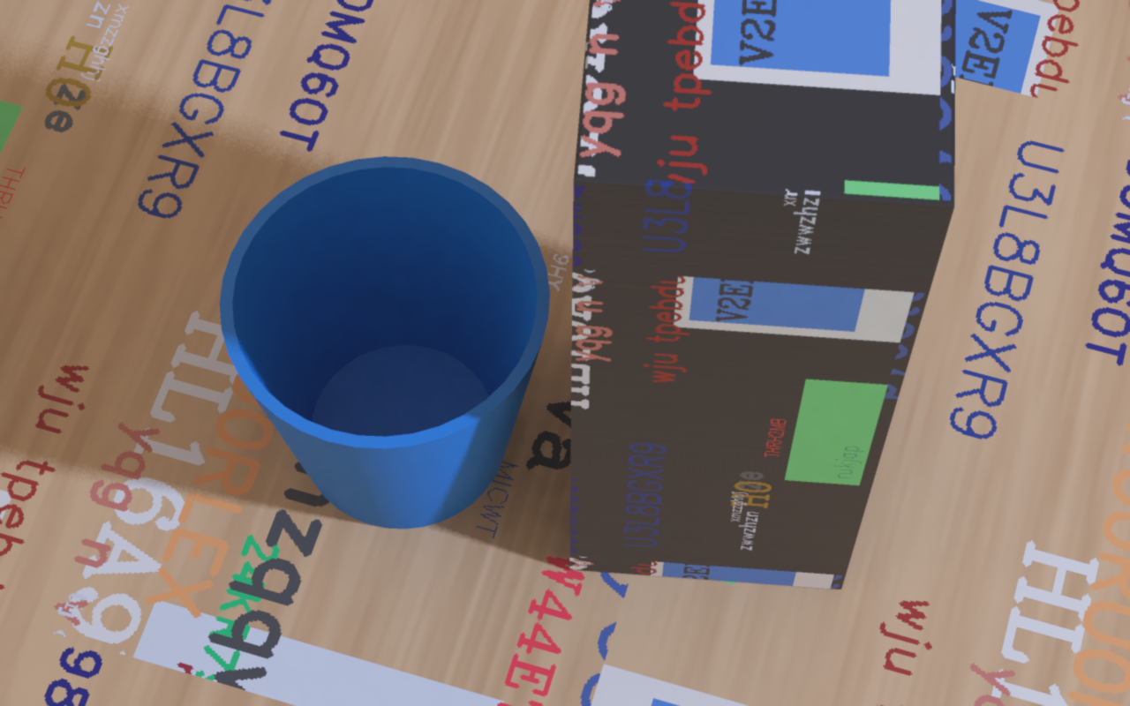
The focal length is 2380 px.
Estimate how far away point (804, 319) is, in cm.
47.6
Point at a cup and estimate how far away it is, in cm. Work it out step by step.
Pixel: (388, 332)
Opposite edges: (321, 492), (432, 161)
Apparent span = √((432 − 321)² + (492 − 161)²) = 349 px
Real span ≈ 8.8 cm
Distance = focal length × real span / apparent span = 2380 × 8.8 / 349 = 60.0 cm
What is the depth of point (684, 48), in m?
0.446
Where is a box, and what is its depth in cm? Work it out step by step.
Pixel: (749, 274)
Opposite edges: (572, 291), (928, 295)
Apparent span = √((928 − 572)² + (295 − 291)²) = 356 px
Real span ≈ 7.0 cm
Distance = focal length × real span / apparent span = 2380 × 7.0 / 356 = 46.8 cm
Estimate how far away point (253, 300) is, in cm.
57.3
